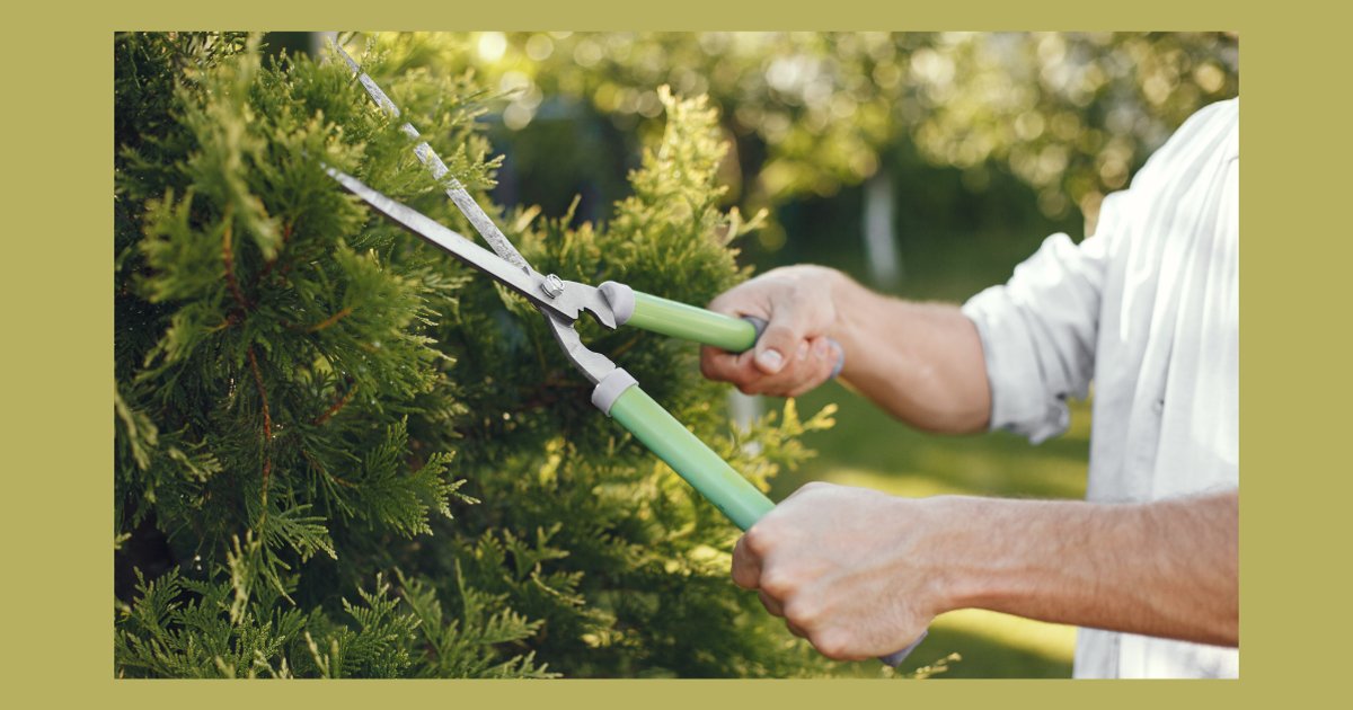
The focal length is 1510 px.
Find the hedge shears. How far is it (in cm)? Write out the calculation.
Location: (607, 313)
Edges: (336, 43), (920, 638)
Size in the image = √((920 - 336)² + (638 - 43)²) = 834 px
True size ≈ 48.5 cm
Depth = focal length × true size / size in the image = 1510 × 48.5 / 834 = 87.8 cm
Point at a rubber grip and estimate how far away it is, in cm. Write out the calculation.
Location: (690, 458)
Edges: (618, 397), (759, 516)
Size in the image = √((759 - 618)² + (516 - 397)²) = 185 px
True size ≈ 10.6 cm
Depth = focal length × true size / size in the image = 1510 × 10.6 / 185 = 86.5 cm
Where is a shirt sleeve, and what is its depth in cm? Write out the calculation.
Location: (1042, 331)
Edges: (1015, 432), (1110, 196)
Size in the image = √((1110 - 1015)² + (432 - 196)²) = 254 px
True size ≈ 19.8 cm
Depth = focal length × true size / size in the image = 1510 × 19.8 / 254 = 117.7 cm
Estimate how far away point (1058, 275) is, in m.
1.170
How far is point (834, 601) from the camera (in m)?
0.830
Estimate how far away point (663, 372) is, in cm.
100.2
